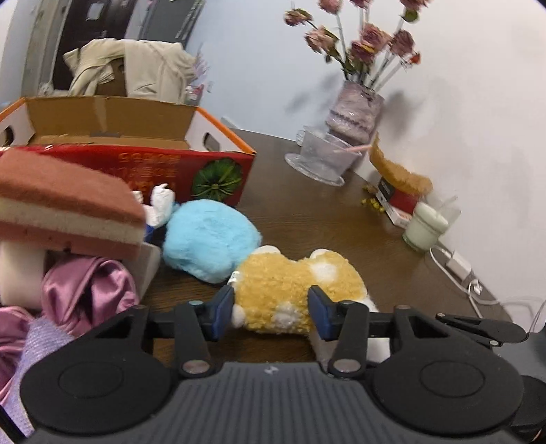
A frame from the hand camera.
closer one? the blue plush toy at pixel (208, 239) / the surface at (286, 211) The blue plush toy at pixel (208, 239)
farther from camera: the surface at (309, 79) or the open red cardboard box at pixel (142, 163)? The surface at (309, 79)
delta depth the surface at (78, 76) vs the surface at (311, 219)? About 28.5 cm
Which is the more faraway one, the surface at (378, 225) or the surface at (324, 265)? The surface at (378, 225)
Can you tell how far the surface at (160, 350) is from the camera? About 13.6 cm
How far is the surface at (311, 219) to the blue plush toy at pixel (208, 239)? About 19.9 cm
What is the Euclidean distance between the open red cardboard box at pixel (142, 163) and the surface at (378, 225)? About 39.8 cm
